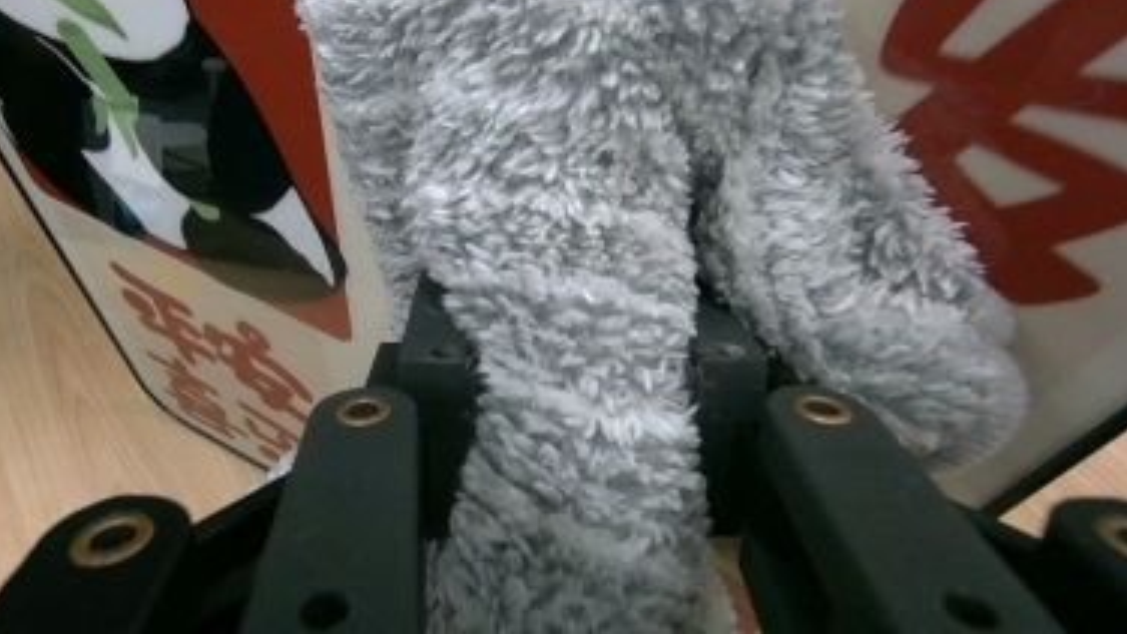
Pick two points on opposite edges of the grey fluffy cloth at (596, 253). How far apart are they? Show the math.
True size ≈ 7.2 cm
Edge pixels: (394, 297), (923, 184)
Size in pixels = √((923 − 394)² + (297 − 184)²) = 541 px
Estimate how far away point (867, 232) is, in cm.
8.2
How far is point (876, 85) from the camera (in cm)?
7.6
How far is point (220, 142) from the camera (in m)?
0.17
